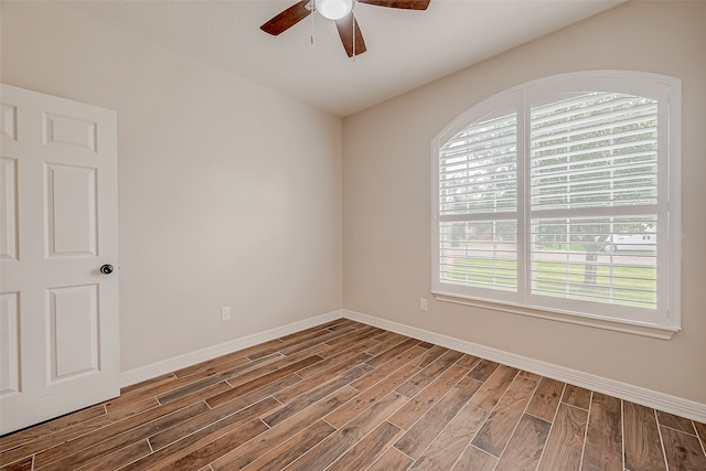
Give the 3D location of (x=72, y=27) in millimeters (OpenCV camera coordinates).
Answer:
(-1973, -1465, 2086)

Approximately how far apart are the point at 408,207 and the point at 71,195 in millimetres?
2846

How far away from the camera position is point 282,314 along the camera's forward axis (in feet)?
11.2

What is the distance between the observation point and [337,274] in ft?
13.2

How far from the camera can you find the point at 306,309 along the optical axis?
3.65 m

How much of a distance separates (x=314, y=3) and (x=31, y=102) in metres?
1.85

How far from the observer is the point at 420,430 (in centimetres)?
179

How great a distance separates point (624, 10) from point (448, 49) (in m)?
1.16

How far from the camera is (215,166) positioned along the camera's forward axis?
111 inches

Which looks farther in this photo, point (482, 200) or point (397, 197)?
point (397, 197)

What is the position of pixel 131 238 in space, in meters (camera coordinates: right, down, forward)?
(-1.75, 0.03, 2.34)

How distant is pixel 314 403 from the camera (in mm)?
2072

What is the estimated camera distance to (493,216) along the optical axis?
2.67 m

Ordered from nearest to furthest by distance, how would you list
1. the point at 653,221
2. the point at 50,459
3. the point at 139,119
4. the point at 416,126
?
the point at 50,459 < the point at 653,221 < the point at 139,119 < the point at 416,126

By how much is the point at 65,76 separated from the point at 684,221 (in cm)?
422

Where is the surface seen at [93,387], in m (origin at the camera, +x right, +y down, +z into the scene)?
(-1.79, 1.05, 2.05)

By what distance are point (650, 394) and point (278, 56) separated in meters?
3.79

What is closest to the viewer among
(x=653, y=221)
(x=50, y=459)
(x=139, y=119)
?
(x=50, y=459)

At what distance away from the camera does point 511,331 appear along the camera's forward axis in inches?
102

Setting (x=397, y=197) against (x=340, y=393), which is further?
(x=397, y=197)

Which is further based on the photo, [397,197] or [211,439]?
[397,197]

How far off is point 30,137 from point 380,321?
11.1 feet

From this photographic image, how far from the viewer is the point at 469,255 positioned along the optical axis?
9.36 ft
